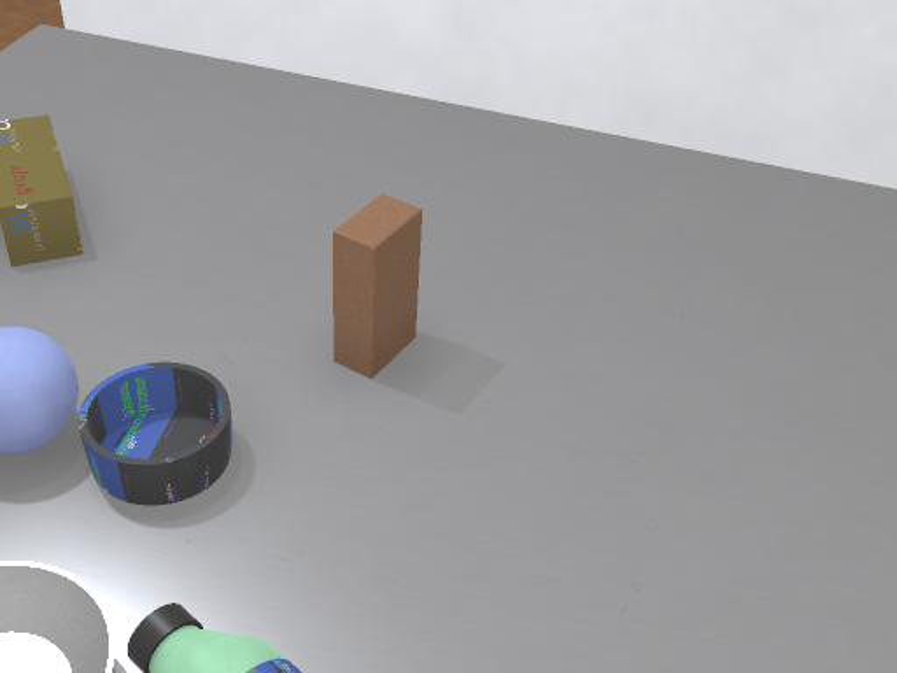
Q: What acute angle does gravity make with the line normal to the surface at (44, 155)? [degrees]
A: 0
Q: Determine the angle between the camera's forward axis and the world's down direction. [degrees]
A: 50
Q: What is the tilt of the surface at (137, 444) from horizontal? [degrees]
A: 0
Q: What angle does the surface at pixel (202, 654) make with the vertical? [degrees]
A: 62
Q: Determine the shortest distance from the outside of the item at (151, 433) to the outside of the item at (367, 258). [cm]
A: 8.0
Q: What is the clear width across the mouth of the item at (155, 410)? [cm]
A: 6.9
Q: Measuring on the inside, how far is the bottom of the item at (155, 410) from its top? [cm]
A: 2.9
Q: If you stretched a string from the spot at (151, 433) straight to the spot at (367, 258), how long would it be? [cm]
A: 15.2
